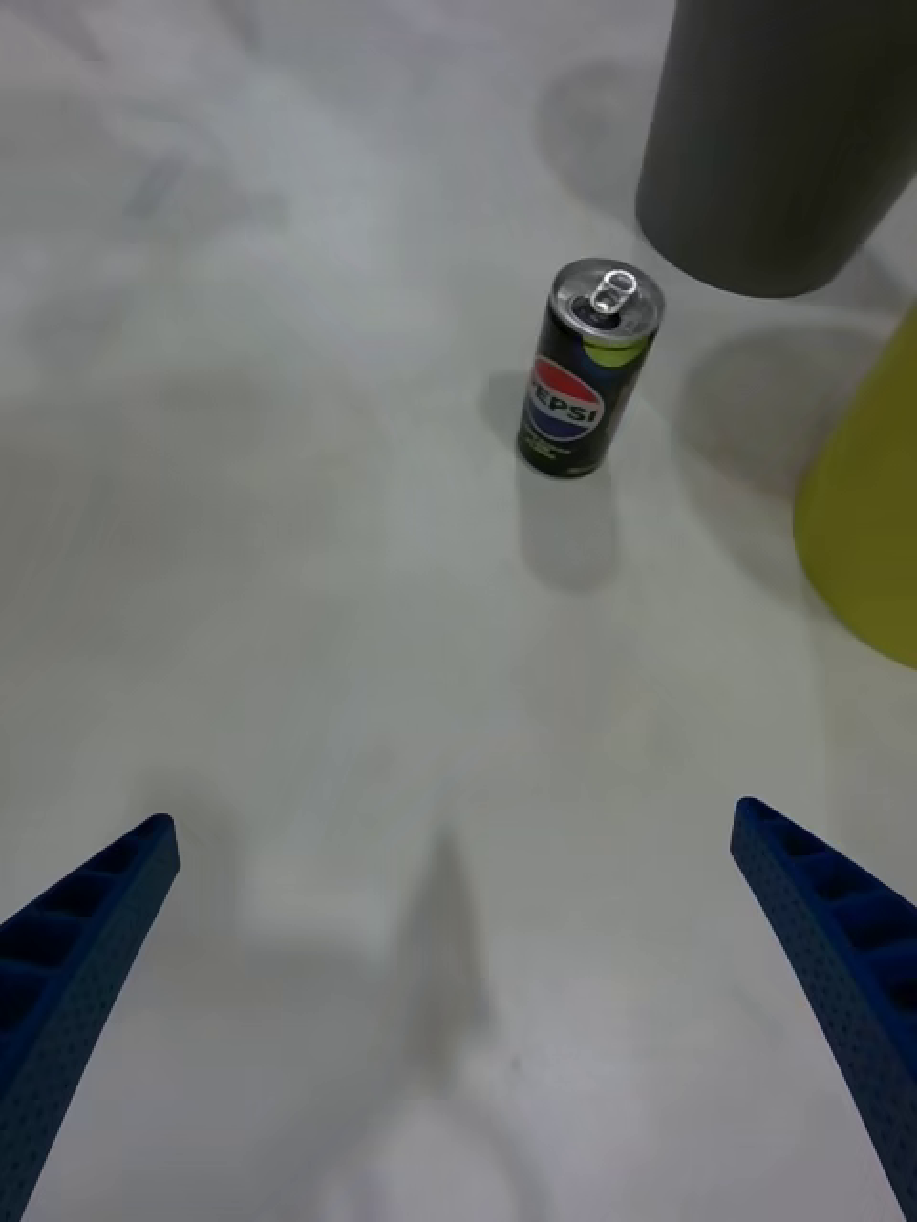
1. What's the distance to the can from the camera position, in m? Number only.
0.322
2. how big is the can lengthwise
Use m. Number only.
0.109
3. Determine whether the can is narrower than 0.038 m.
no
